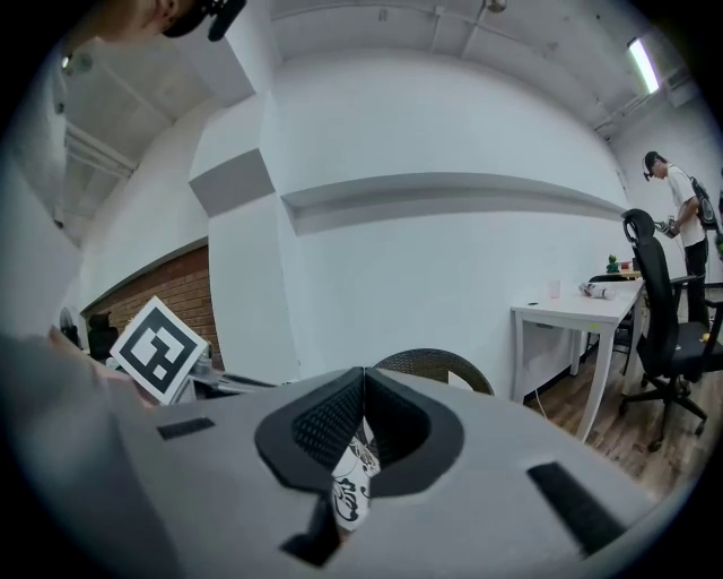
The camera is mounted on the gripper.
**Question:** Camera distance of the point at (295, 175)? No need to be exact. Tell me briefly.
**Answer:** From the viewpoint of this photo, the point at (295, 175) is 69 cm away.

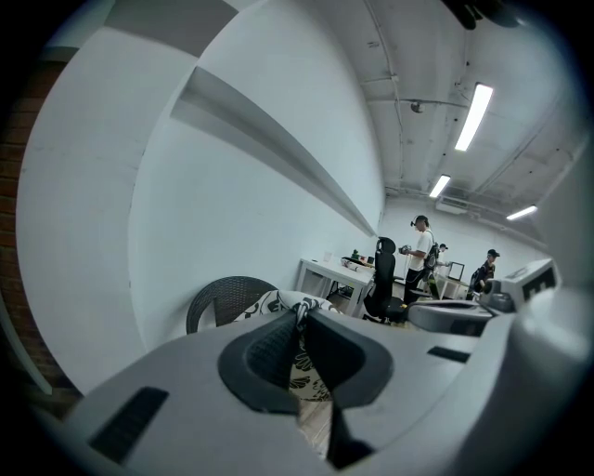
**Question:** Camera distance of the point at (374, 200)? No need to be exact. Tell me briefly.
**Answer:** From the viewpoint of this photo, the point at (374, 200) is 281 cm away.

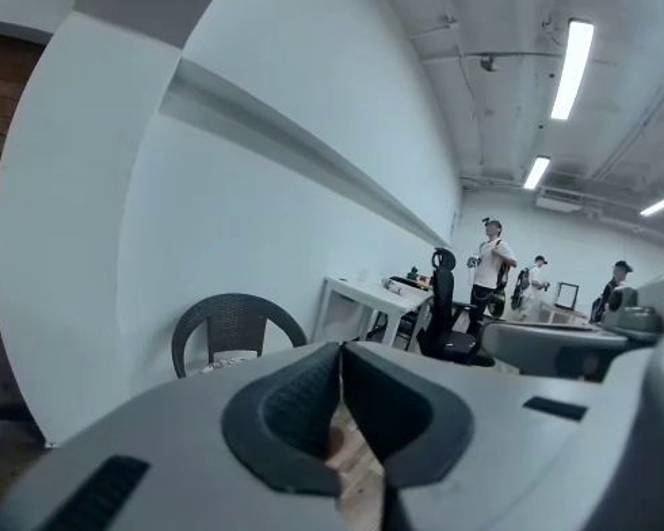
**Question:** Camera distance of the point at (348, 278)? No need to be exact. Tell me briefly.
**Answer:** From the viewpoint of this photo, the point at (348, 278) is 156 cm away.

